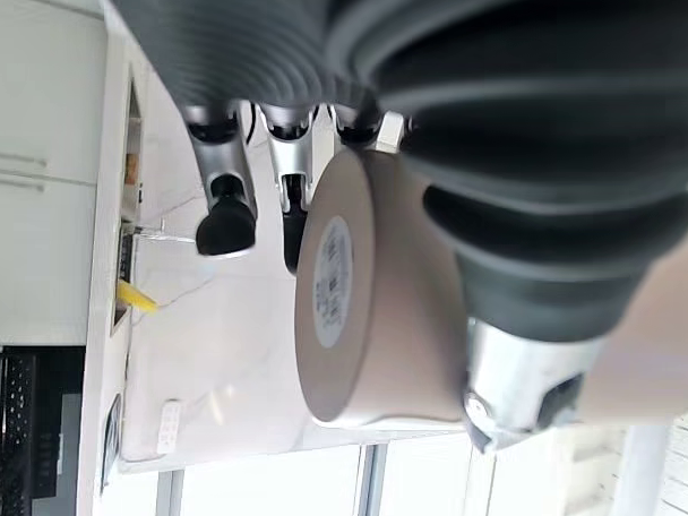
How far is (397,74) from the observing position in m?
0.065

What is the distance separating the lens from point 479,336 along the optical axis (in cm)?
8.1

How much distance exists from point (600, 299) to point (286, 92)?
3.23 inches

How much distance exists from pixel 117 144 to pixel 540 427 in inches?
40.70

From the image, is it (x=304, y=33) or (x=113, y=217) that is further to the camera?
(x=113, y=217)

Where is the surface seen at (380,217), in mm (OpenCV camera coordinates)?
(9, -10, 91)

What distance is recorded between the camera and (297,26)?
6.8cm

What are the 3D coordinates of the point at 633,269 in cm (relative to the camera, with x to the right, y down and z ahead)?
(4.9, 0.2, 5.9)

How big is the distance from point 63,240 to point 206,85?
0.995 meters

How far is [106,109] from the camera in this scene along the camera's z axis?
2.799ft

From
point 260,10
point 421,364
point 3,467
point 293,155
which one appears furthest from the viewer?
point 3,467

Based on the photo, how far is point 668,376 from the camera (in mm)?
97

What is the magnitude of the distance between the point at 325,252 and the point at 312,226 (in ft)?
0.052

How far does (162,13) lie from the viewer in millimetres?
69

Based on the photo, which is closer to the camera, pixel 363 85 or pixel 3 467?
pixel 363 85

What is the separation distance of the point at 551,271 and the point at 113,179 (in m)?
1.017

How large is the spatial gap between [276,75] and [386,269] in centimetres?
5.3

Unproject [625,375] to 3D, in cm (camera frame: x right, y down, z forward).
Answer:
(8.0, 3.3, 9.6)

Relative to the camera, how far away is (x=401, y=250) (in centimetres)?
9.2

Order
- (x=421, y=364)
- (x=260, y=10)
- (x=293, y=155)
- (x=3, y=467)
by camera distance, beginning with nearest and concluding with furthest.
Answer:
(x=260, y=10) → (x=421, y=364) → (x=293, y=155) → (x=3, y=467)

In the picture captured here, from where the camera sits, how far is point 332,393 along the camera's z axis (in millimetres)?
97

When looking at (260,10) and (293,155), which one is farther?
(293,155)

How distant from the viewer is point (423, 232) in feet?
0.294
